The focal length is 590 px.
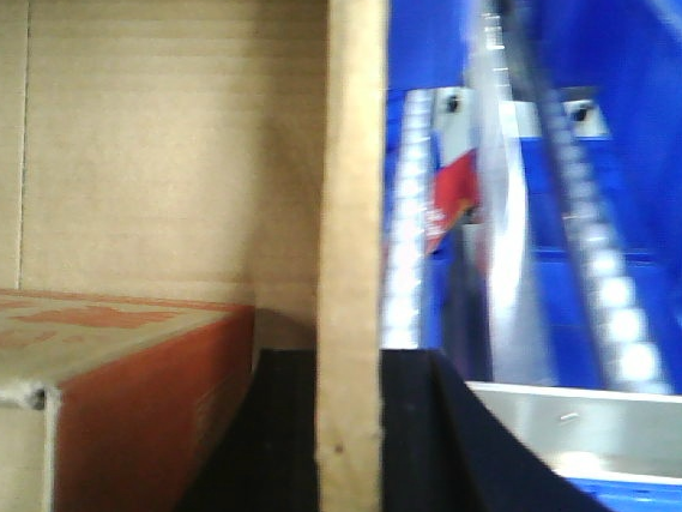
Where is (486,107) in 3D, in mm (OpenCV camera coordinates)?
(164, -168, 664)

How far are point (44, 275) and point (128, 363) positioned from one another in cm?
14.3

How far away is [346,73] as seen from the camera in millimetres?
87

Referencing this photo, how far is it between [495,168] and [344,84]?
0.507 metres

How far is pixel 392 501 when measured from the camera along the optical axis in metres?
0.077

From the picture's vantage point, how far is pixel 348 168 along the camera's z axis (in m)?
0.084

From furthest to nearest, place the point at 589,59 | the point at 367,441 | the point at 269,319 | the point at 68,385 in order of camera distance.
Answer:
the point at 589,59
the point at 269,319
the point at 68,385
the point at 367,441

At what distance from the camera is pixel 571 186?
1.996 feet

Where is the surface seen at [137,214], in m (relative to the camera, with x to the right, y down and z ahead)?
(-0.091, -0.019, 0.267)

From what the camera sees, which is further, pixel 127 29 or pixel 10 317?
pixel 127 29

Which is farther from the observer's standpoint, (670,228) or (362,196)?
(670,228)

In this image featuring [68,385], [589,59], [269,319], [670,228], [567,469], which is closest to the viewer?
[68,385]

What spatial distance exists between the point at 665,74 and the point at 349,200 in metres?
0.540

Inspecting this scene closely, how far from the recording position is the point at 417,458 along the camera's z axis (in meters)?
0.085

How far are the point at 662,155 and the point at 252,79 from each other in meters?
0.408

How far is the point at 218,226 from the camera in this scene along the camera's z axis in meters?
0.263

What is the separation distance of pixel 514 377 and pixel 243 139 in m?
0.254

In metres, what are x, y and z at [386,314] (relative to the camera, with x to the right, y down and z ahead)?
(0.036, 0.047, 0.474)

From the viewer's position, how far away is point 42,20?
0.270 m

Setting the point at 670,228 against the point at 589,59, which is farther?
the point at 589,59

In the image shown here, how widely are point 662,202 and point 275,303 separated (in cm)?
39.8

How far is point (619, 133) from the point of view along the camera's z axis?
0.623 meters

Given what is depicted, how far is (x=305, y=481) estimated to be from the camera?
0.263 ft
